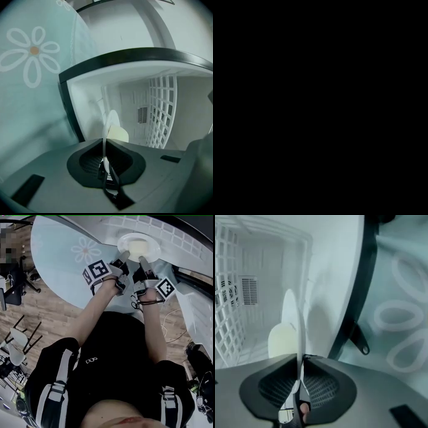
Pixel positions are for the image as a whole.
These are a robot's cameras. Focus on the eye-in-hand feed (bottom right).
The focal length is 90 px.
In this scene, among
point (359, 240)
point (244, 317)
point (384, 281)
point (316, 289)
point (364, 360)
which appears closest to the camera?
point (359, 240)

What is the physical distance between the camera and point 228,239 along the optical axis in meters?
0.080

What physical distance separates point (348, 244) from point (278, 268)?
0.207 meters

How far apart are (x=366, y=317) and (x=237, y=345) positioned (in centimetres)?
31.6

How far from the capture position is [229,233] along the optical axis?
0.252 feet

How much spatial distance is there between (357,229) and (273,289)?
25.5 cm

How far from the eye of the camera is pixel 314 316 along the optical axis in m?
0.195

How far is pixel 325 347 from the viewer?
170 millimetres

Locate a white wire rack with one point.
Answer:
[223, 297]

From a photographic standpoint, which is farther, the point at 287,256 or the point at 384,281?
the point at 287,256

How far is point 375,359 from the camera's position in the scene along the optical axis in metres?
0.127

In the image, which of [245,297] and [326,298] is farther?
[245,297]

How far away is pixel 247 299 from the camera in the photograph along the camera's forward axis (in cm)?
22.3

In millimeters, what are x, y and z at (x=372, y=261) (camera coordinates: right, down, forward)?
(73, -77, 107)

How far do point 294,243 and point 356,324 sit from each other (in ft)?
0.840

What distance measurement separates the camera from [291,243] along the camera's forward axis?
0.630 feet

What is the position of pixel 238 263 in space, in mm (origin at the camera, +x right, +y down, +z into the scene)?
(-223, -159, 157)

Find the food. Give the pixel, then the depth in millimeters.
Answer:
[281,340], 129 millimeters

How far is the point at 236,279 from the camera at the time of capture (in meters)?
0.170
